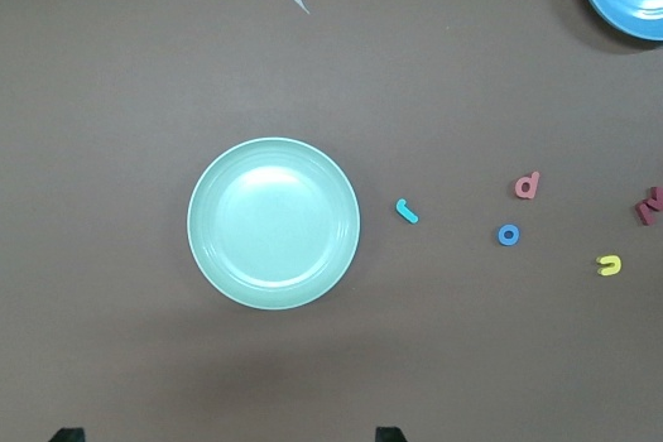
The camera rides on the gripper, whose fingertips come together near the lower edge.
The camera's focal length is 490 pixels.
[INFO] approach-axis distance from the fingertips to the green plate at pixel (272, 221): 0.423 m
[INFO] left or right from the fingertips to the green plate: right
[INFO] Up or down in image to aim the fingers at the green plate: up
